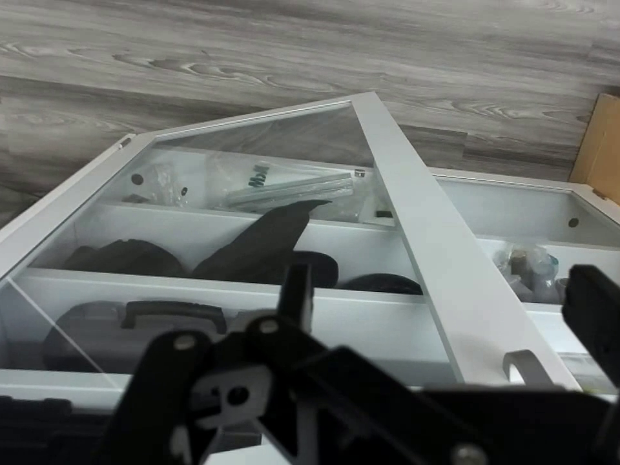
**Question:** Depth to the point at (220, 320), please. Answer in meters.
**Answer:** 0.692 meters

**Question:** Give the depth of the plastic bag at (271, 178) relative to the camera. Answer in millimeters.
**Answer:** 1265 millimeters

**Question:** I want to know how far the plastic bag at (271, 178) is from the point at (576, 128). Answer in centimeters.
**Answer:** 91.2 centimeters

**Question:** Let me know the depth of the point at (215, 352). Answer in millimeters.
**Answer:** 115 millimeters

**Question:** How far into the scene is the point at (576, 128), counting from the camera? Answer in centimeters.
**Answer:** 135.1 centimeters

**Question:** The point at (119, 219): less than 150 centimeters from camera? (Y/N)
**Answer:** Y

